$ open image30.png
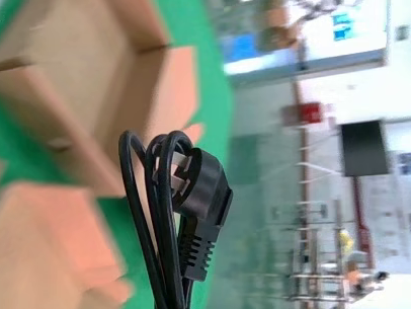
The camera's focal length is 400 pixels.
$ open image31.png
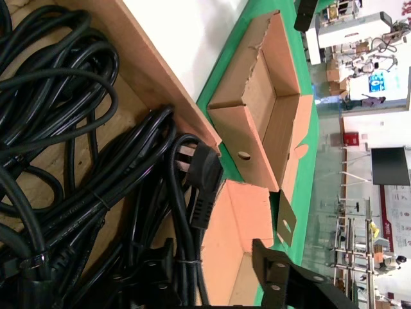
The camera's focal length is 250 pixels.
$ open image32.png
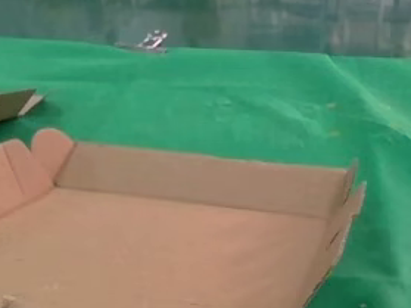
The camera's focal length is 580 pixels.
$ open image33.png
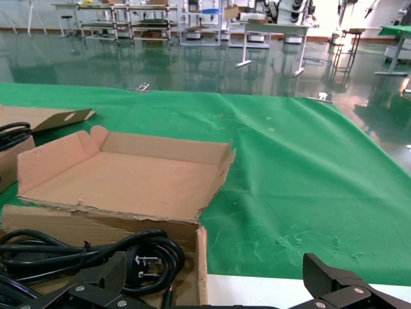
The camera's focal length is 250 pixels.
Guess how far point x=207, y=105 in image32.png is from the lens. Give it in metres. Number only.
0.58
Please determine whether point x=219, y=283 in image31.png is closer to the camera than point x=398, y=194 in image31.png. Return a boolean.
True
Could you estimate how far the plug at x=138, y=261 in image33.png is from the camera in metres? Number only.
0.23
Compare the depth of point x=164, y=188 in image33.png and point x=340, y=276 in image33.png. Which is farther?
point x=164, y=188 in image33.png
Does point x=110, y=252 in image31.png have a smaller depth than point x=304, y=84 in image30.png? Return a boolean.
True
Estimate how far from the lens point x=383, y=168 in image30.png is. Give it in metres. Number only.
4.57
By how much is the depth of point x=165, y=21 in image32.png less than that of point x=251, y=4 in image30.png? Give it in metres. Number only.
1.80
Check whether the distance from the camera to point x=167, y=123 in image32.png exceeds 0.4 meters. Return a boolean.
True
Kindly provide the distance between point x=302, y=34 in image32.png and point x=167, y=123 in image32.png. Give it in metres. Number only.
2.05
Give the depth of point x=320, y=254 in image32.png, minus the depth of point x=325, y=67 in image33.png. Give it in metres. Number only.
-2.55
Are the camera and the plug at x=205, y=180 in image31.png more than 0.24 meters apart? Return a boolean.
False
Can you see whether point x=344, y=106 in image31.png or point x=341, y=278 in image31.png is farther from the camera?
point x=344, y=106 in image31.png
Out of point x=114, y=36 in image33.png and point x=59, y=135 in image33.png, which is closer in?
point x=59, y=135 in image33.png
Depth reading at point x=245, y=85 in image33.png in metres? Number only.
2.47
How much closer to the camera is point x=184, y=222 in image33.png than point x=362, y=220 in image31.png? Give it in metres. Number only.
3.35
